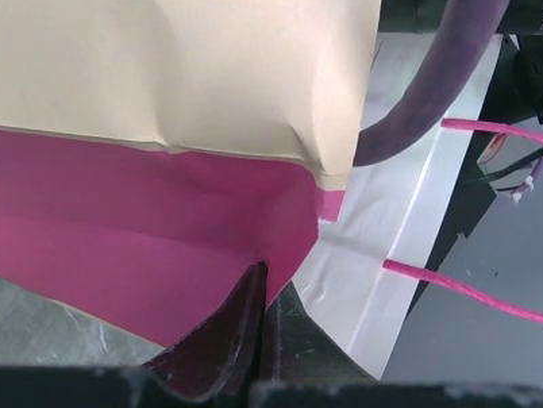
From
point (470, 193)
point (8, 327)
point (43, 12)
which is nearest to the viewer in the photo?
point (43, 12)

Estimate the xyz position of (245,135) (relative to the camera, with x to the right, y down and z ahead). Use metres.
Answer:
(-0.005, -0.014, 0.113)

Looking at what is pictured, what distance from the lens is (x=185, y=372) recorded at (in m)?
0.077

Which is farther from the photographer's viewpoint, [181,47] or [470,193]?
[470,193]

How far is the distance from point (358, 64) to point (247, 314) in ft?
0.180

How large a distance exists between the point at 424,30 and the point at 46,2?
0.421 feet

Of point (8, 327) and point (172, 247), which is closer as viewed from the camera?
point (172, 247)

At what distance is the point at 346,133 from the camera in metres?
0.111

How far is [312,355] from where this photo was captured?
8.5 centimetres

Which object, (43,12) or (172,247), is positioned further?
(172,247)

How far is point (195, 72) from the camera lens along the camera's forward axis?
111 mm

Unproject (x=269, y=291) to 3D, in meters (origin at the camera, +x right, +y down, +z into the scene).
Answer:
(0.000, 0.020, 0.123)

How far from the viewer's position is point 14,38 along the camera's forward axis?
0.132 metres

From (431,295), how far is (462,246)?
62 millimetres

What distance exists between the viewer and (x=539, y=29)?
0.180 meters

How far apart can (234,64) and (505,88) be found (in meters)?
0.418

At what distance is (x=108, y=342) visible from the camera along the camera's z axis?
1.051 feet

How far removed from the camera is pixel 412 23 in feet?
0.613

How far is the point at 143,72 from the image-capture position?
11.7cm

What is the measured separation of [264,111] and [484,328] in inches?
17.29

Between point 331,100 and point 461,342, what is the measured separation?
0.412 metres

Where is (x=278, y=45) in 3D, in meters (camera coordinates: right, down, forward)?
(0.002, -0.031, 0.103)

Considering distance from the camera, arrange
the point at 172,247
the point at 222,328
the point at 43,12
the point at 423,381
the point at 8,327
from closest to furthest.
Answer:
1. the point at 222,328
2. the point at 43,12
3. the point at 172,247
4. the point at 8,327
5. the point at 423,381
